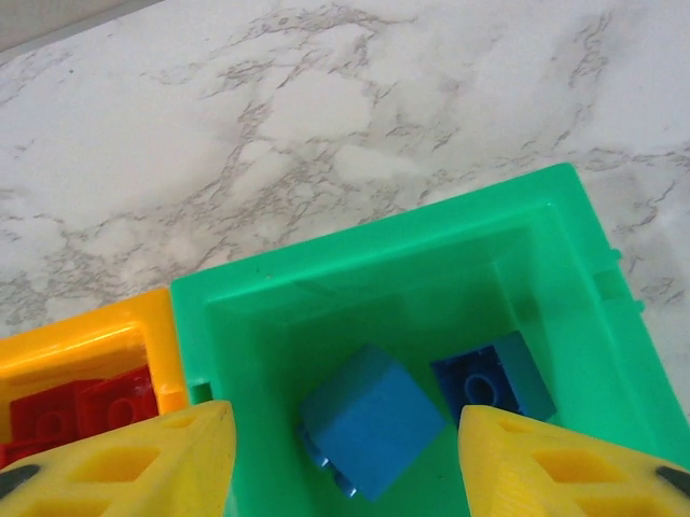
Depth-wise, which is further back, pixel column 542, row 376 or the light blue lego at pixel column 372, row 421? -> pixel column 542, row 376
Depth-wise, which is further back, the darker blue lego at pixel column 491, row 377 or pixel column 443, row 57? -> pixel column 443, row 57
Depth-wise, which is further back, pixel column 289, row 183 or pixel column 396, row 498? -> pixel column 289, row 183
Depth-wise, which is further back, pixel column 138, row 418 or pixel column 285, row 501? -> pixel column 138, row 418
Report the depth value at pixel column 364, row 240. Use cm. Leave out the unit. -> 11.9
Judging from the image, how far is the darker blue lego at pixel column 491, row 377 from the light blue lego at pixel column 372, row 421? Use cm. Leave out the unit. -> 4.8
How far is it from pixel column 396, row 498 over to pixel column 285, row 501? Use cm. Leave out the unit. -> 5.8
